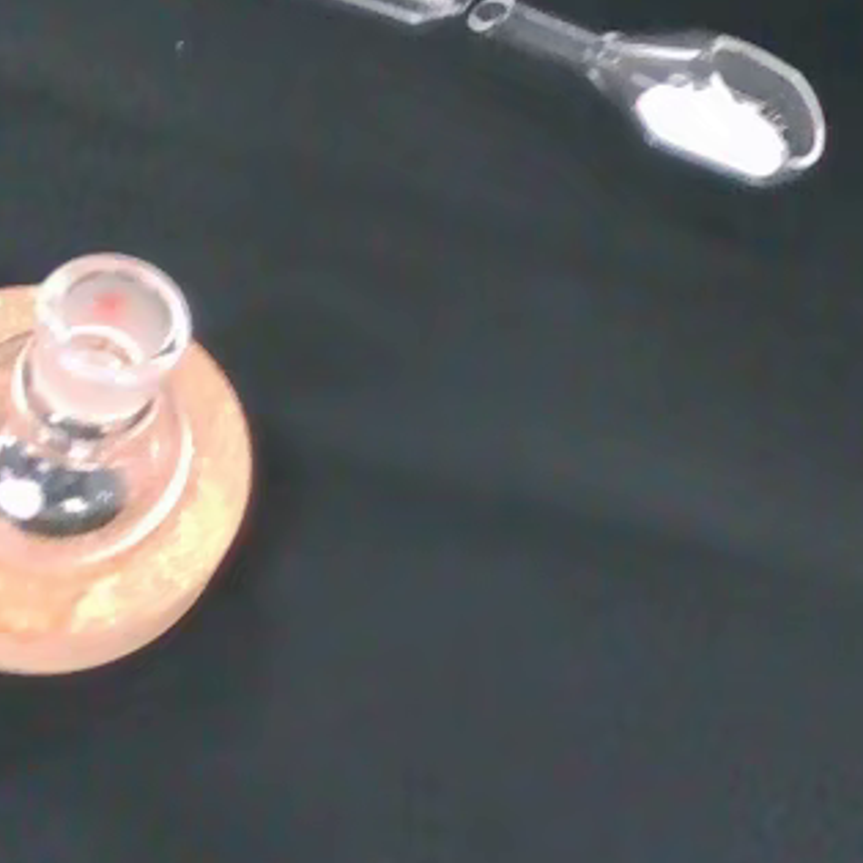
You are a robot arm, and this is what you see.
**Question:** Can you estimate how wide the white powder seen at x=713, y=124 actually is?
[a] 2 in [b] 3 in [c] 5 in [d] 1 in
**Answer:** d

